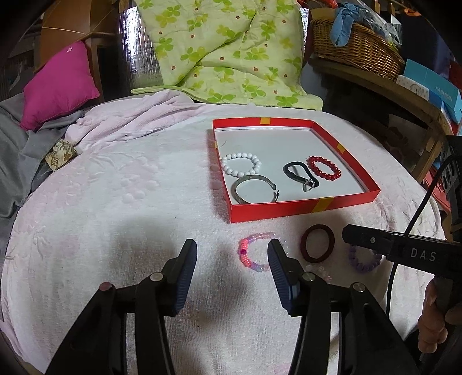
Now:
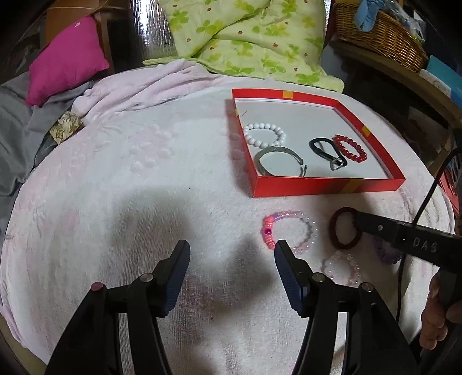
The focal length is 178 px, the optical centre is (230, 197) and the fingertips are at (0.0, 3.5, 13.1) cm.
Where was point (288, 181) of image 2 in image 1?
[261, 207]
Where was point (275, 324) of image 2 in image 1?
[253, 331]
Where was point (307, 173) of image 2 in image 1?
[279, 198]
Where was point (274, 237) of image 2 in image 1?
[248, 257]
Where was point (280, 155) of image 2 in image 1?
[255, 183]
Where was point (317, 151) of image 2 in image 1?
[290, 175]
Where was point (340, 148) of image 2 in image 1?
[313, 169]
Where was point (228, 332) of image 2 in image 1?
[213, 338]
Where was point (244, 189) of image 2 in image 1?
[222, 216]
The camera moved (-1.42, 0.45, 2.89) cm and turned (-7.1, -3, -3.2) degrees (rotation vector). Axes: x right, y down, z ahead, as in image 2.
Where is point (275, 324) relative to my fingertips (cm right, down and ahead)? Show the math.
In image 1: (253, 331)
Lens distortion: too large to triangulate
Depth by eye ≈ 11.5 cm
Right of the camera ≈ 3.7 cm
Down from the camera ≈ 10.4 cm
Offset = (right, down, depth) - fingertips = (3.7, 10.4, 11.5) - (0.0, 3.5, 13.1) = (3.7, 6.9, -1.6) cm
Is that point where the fingertips would close? no
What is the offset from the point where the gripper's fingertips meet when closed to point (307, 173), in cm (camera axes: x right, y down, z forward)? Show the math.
In image 1: (279, 198)
Lens distortion: too large to triangulate
Depth by eye ≈ 20.7 cm
Right of the camera ≈ 9.6 cm
Down from the camera ≈ -3.0 cm
Offset = (right, down, depth) - fingertips = (9.6, -3.0, 20.7) - (0.0, 3.5, 13.1) = (9.6, -6.5, 7.6) cm
Is that point where the fingertips would close? no
